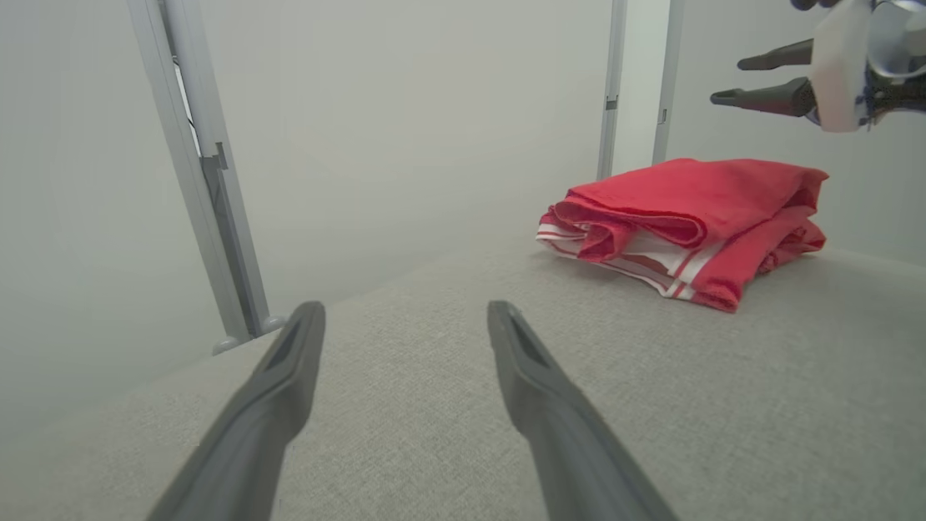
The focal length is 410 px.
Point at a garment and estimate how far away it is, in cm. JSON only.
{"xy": [692, 225], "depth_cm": 29.2}
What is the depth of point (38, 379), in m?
0.443
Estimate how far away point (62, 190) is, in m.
0.423
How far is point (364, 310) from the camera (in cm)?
34.1
